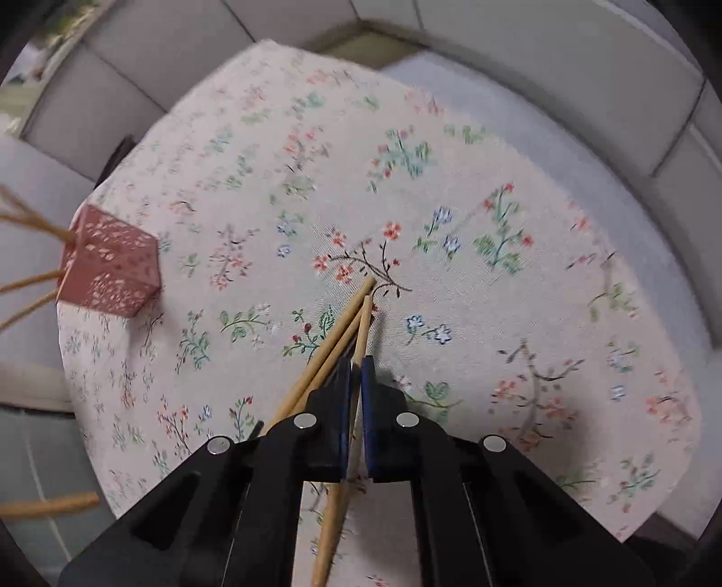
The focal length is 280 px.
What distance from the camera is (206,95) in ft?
0.979

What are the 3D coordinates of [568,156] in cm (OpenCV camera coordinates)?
(46.7, -31.7, 41.5)

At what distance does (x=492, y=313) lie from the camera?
4.91 inches

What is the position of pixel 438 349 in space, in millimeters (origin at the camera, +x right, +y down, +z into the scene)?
(40, 24, 129)

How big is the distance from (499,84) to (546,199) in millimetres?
698

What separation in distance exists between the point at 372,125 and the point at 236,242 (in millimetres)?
133

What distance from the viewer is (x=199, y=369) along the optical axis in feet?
0.569

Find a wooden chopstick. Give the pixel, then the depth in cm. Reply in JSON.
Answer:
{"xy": [363, 324], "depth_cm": 13.8}

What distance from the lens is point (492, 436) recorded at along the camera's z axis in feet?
0.227

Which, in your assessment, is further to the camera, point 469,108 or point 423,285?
point 469,108

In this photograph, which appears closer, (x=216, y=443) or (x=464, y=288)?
(x=216, y=443)

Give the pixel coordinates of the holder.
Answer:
[110,262]

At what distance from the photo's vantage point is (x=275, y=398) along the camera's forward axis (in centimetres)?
14.9

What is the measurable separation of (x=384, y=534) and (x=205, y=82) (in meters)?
0.619

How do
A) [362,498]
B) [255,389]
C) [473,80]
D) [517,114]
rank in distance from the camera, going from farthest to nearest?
[473,80] → [517,114] → [255,389] → [362,498]

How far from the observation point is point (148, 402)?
18.8 centimetres

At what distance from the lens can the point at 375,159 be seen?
6.59 inches

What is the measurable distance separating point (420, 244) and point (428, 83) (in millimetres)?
721

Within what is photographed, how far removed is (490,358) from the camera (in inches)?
4.72
